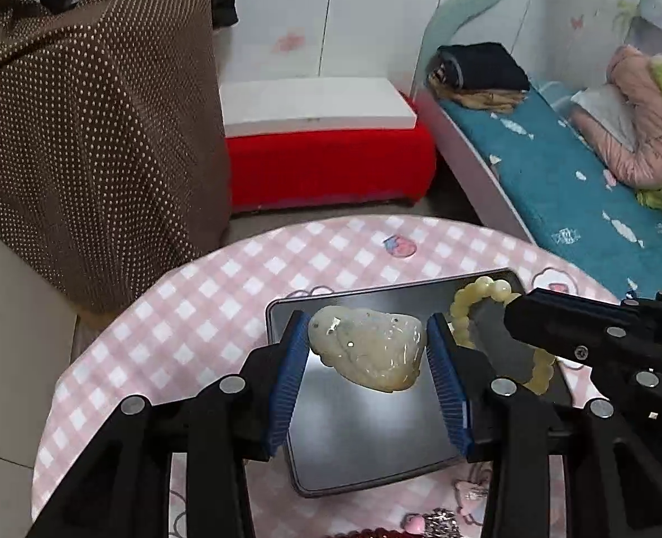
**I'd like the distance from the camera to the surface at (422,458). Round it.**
That's 5 in.

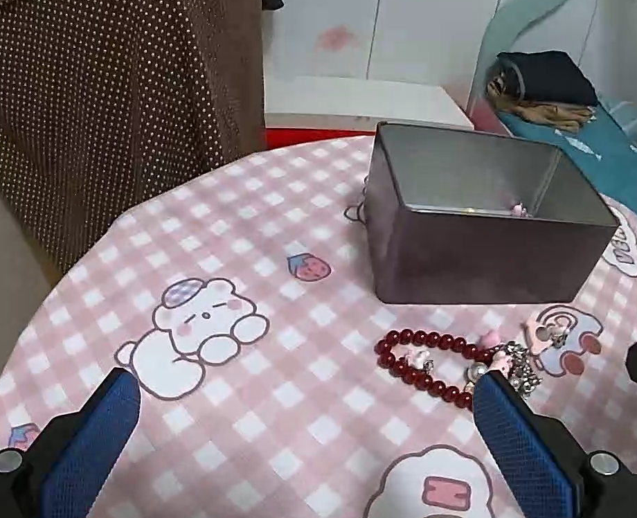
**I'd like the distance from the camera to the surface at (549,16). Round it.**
That's 44 in.

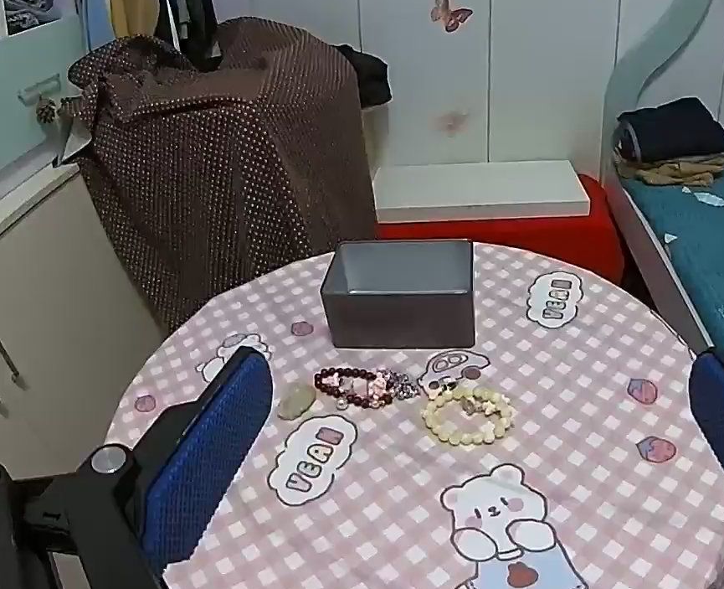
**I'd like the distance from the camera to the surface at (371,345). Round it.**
That's 20 in.

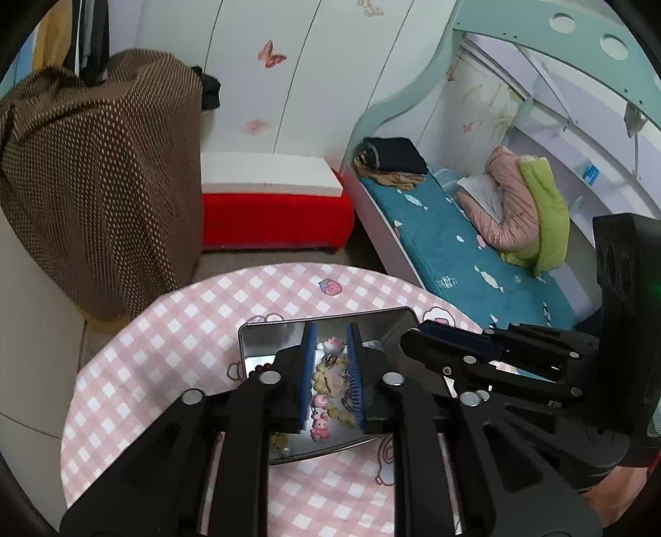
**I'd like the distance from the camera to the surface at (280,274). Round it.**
That's 11 in.

